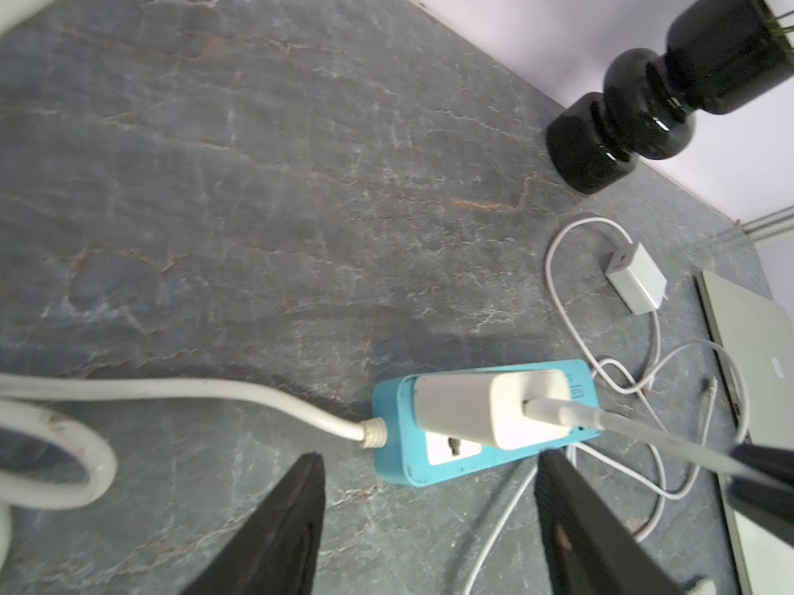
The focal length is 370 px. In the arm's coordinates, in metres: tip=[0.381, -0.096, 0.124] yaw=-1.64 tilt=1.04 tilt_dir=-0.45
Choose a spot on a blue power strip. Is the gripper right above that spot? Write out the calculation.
Blue power strip: at (402, 460)
Spot straight below the gripper: (302, 465)
Offset right in the image: about 0.039 m
Offset up in the image: about 0.002 m
Image right, in the arm's axes = (cos(yaw), sin(yaw)) = (cos(-1.64), sin(-1.64)) = (-0.069, -0.998)
Image up, in the arm's axes = (-sin(yaw), cos(yaw)) = (0.998, -0.069)
Move = offset right * image right + offset up * image up = 0.039 * (-0.069, -0.998) + 0.002 * (0.998, -0.069) = (-0.001, -0.039) m
Target = tip + move = (0.381, -0.096) + (-0.001, -0.039) = (0.380, -0.135) m
Length of the move = sqrt((-0.001)^2 + (-0.039)^2) = 0.039 m
Lined up (within 0.02 m)? 0.039 >= 0.02, so no
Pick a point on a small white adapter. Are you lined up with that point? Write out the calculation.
Small white adapter: at (634, 275)
Spot straight below the gripper: (302, 465)
Offset right in the image: about 0.289 m
Offset up in the image: about 0.152 m
Image right, in the arm's axes = (cos(yaw), sin(yaw)) = (cos(-1.64), sin(-1.64)) = (-0.069, -0.998)
Image up, in the arm's axes = (-sin(yaw), cos(yaw)) = (0.998, -0.069)
Move = offset right * image right + offset up * image up = 0.289 * (-0.069, -0.998) + 0.152 * (0.998, -0.069) = (0.132, -0.299) m
Target = tip + move = (0.381, -0.096) + (0.132, -0.299) = (0.513, -0.395) m
Length of the move = sqrt(0.132^2 + (-0.299)^2) = 0.327 m
Lined up (within 0.02 m)? 0.327 >= 0.02, so no
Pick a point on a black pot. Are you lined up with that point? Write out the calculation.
Black pot: at (728, 58)
Spot straight below the gripper: (302, 465)
Offset right in the image: about 0.235 m
Offset up in the image: about 0.256 m
Image right, in the arm's axes = (cos(yaw), sin(yaw)) = (cos(-1.64), sin(-1.64)) = (-0.069, -0.998)
Image up, in the arm's axes = (-sin(yaw), cos(yaw)) = (0.998, -0.069)
Move = offset right * image right + offset up * image up = 0.235 * (-0.069, -0.998) + 0.256 * (0.998, -0.069) = (0.239, -0.252) m
Target = tip + move = (0.381, -0.096) + (0.239, -0.252) = (0.620, -0.348) m
Length of the move = sqrt(0.239^2 + (-0.252)^2) = 0.347 m
Lined up (within 0.02 m)? 0.347 >= 0.02, so no
